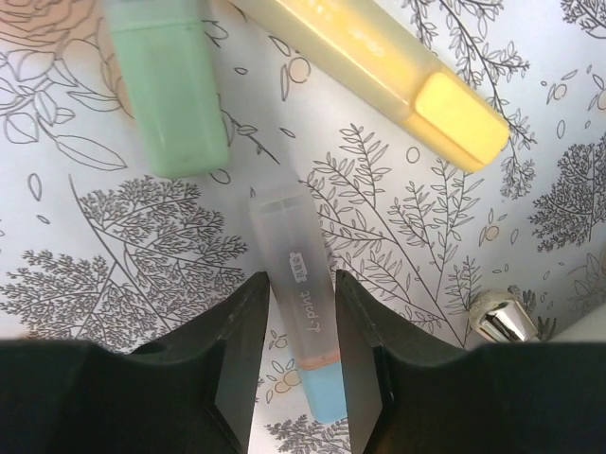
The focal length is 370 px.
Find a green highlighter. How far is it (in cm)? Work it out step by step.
Location: (158, 37)
Endpoints: (128, 92), (213, 74)
Apparent span = √((213 − 128)² + (92 − 74)²) = 87 px
True span ≈ 2.3 cm
Distance = focal length × true span ÷ apparent span = 370 × 2.3 ÷ 87 = 9.8 cm
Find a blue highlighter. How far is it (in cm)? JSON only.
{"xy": [282, 213], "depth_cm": 13.3}
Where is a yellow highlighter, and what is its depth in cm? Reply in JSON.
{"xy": [350, 38], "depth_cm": 10.8}
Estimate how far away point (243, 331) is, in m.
0.094
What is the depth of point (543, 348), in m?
0.033
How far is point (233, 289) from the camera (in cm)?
15.1
